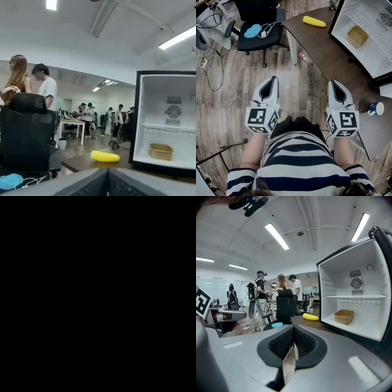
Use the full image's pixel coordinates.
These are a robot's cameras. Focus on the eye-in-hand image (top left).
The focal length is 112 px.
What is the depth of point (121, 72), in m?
3.381
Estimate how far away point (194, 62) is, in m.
3.041
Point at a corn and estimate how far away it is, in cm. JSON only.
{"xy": [104, 157], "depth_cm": 57.2}
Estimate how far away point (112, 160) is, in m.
0.579
